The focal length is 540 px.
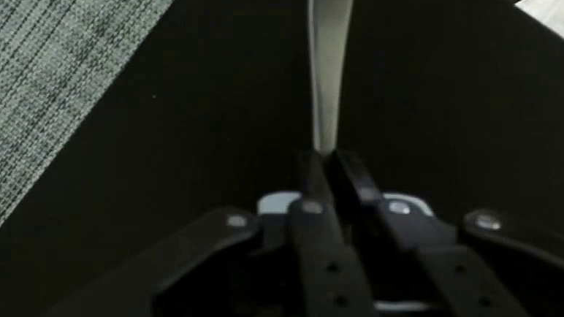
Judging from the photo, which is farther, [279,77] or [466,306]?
[279,77]

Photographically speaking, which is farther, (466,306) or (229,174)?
(229,174)

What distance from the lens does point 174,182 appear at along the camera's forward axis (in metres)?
0.247

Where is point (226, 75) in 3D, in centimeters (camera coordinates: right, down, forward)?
(-2.6, -3.9, 24.6)

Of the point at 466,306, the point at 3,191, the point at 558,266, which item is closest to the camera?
the point at 466,306

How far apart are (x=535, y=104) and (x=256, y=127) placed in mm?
124

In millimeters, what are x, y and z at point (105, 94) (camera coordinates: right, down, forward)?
(-83, -30, 244)

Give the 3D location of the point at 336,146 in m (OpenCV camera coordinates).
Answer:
(0.024, -0.006, 0.249)

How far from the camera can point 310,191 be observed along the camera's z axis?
14.0cm

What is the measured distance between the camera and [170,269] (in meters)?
0.102

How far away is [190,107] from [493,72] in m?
0.137

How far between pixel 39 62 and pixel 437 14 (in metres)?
0.185

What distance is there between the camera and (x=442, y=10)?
24.7 centimetres

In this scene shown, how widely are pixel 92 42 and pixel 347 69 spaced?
119 millimetres

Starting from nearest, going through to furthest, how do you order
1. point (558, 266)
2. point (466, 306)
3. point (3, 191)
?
point (466, 306)
point (558, 266)
point (3, 191)

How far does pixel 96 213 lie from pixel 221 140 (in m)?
0.068

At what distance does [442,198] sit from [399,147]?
1.16 inches

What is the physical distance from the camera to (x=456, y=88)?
249 mm

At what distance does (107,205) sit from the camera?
24.7 centimetres

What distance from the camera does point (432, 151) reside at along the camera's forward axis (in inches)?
9.83

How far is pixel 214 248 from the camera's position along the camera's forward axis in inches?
4.31

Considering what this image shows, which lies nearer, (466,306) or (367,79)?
(466,306)

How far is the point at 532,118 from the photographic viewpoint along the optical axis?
0.822ft
